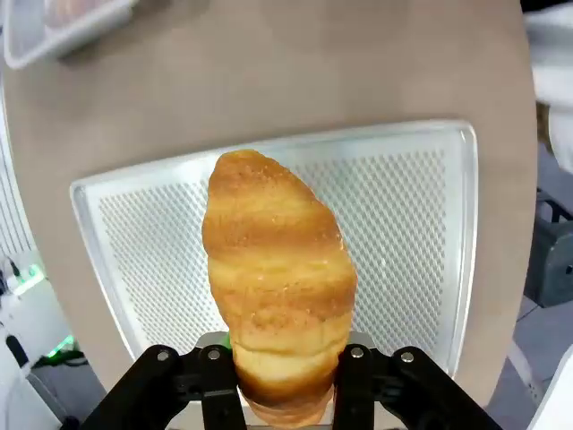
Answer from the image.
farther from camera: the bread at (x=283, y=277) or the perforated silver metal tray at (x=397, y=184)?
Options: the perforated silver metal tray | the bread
the perforated silver metal tray
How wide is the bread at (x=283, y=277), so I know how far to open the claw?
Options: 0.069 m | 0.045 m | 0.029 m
0.045 m
